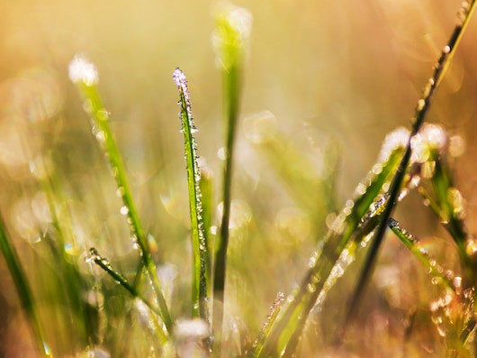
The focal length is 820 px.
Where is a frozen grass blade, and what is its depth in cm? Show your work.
Pixel: (231, 102)
Opposite edges: (218, 353), (231, 4)
Span in the image = sqrt((231 - 218)^2 + (353 - 4)^2) = 349 px
Physical span ≈ 5.0 cm
Distance from the camera = focal length * physical span / span in the image = 820 * 5.0 / 349 = 11.7 cm
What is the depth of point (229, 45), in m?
0.117
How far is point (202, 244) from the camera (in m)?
0.118
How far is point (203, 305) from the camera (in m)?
0.118
